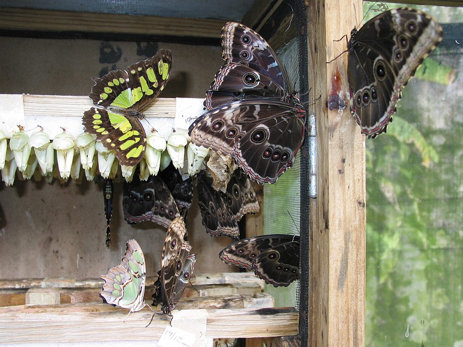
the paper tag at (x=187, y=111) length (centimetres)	2.5
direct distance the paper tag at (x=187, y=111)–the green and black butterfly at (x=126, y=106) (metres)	0.041
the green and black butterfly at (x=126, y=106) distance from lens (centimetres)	41.1
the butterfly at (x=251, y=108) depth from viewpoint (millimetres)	379
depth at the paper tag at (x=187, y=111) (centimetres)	42.0
